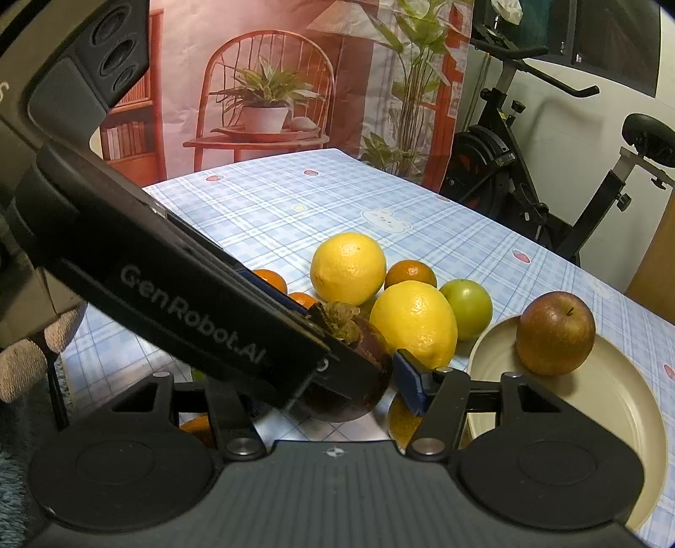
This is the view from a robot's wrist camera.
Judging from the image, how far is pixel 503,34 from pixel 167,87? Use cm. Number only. 154.7
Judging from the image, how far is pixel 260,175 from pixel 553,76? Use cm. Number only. 127.7
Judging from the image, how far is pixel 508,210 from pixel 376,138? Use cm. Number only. 55.0
